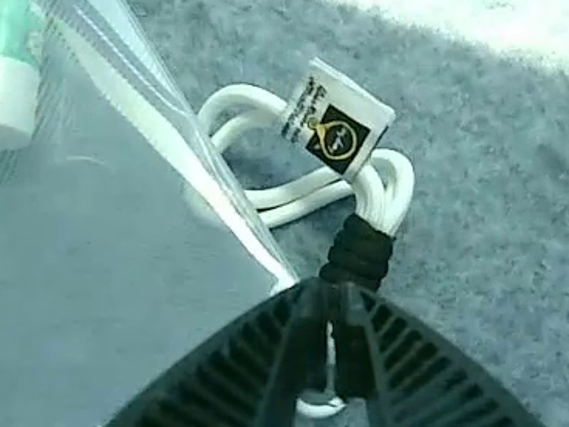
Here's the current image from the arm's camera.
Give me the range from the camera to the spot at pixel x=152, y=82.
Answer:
about 8.9 inches
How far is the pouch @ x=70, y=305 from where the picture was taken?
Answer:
about 8.1 inches
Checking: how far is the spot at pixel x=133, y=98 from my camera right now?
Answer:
about 8.9 inches
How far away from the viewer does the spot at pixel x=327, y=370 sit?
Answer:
about 4.6 inches
